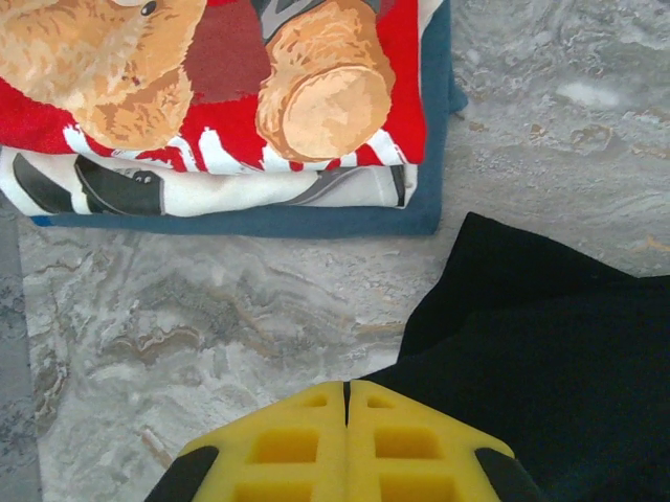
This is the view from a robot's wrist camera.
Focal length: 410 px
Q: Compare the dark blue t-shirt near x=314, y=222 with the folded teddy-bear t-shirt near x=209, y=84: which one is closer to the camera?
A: The folded teddy-bear t-shirt, I think.
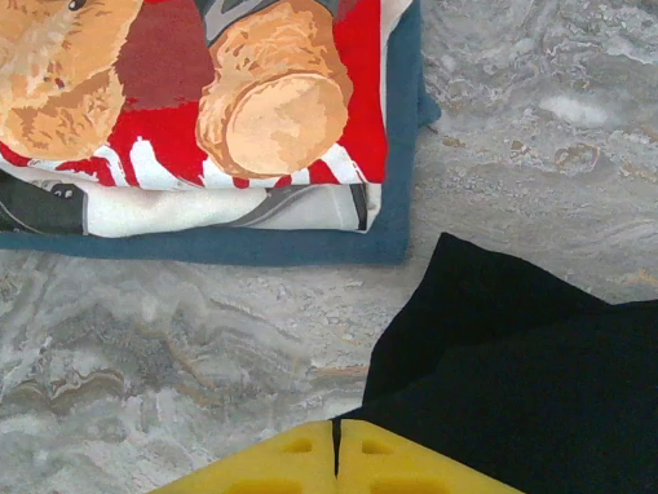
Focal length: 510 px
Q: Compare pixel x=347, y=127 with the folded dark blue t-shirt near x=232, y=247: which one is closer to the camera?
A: Pixel x=347, y=127, I think.
